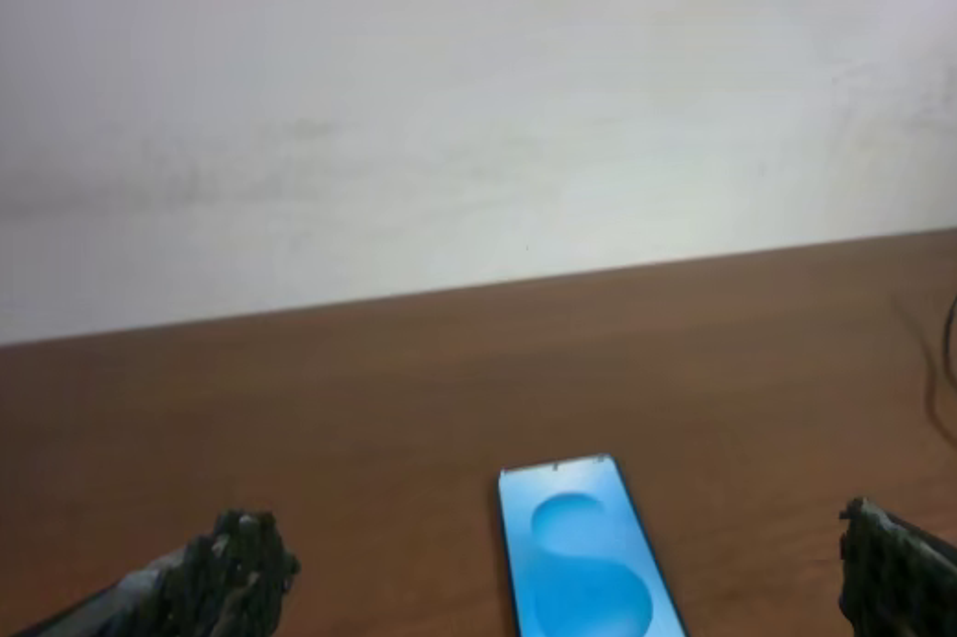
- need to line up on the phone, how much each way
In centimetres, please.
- Right by 1.3 cm, then down by 17.0 cm
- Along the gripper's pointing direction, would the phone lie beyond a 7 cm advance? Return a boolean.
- True
